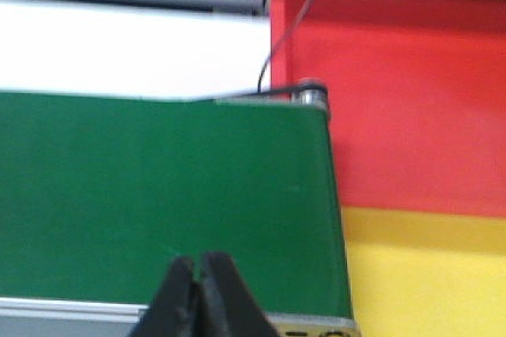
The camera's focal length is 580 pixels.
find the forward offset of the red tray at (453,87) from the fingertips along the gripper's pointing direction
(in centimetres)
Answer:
39.0cm or so.
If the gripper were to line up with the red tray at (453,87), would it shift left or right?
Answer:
Right, as far as I can tell.
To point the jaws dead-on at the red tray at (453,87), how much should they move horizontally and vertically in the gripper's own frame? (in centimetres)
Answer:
It's 21.5cm right and 6.2cm down in the gripper's frame.
